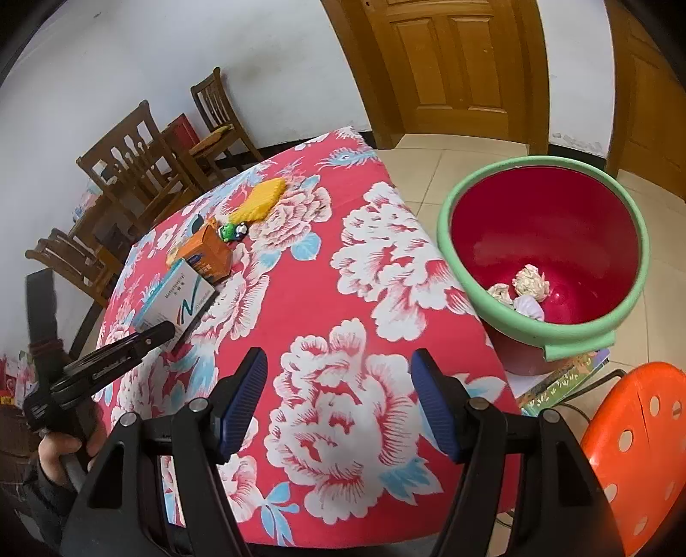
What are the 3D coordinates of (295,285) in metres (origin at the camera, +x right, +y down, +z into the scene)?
(-0.040, 0.001, 0.233)

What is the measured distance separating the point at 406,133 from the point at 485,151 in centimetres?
54.9

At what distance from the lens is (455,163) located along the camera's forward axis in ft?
3.74

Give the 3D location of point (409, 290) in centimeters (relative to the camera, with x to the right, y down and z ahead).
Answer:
(5.1, 0.5, 19.1)

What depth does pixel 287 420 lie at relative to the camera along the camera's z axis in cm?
16.2

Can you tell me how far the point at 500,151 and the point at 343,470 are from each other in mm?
1525

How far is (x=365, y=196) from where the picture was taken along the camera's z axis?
0.902ft

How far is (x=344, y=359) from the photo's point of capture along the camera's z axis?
17.6 cm

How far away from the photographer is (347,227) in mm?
255

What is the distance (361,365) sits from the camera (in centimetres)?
17.0

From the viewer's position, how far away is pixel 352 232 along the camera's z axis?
0.25 m

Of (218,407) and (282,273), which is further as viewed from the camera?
(282,273)

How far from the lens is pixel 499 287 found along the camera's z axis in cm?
38.5

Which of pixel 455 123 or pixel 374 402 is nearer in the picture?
pixel 374 402

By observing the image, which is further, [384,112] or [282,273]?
[384,112]

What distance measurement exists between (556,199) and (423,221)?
0.74 meters

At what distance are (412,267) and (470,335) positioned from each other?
72 mm
